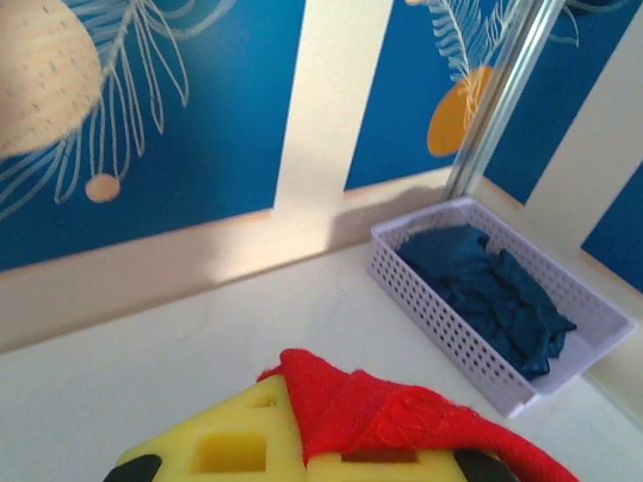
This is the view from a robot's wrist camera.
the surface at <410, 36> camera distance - 61 cm.
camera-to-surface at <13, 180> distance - 44 cm.
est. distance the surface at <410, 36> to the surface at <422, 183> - 30 cm.
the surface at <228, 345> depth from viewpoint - 64 cm.
